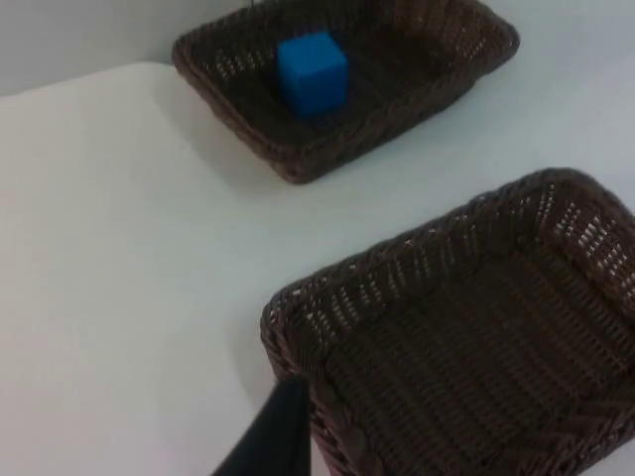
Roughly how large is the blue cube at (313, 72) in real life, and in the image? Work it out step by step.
Real size ≈ 7.0 cm
Edges: (304, 35), (324, 111)
Apparent size = √((324 - 304)² + (111 - 35)²) = 79 px
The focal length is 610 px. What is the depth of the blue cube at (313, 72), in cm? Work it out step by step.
Depth = focal length · real size / apparent size = 610 · 7.0 / 79 = 54.1 cm
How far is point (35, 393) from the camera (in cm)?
43.4
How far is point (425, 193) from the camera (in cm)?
55.5
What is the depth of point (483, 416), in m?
0.424
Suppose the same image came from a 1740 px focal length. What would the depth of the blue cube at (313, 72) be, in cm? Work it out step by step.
Depth = focal length · real size / apparent size = 1740 · 7.0 / 79 = 154.2 cm
